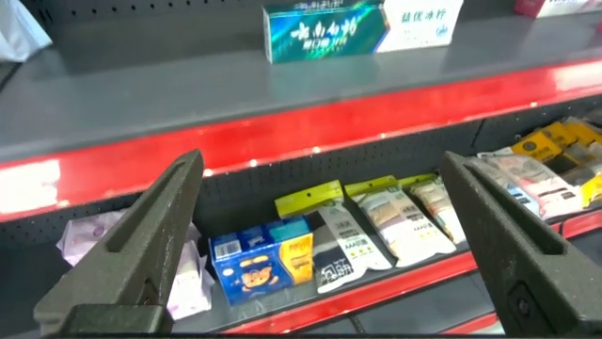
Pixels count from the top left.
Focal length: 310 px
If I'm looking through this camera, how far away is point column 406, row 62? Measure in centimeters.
32.7 centimeters from the camera.

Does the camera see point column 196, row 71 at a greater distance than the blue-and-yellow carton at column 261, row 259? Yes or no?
No

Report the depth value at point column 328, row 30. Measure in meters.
Maybe 0.320 meters.

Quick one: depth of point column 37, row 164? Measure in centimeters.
That's 22.3 centimeters.

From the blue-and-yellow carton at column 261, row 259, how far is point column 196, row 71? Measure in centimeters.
They're about 30.4 centimeters apart.

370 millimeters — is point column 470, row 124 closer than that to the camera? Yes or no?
No

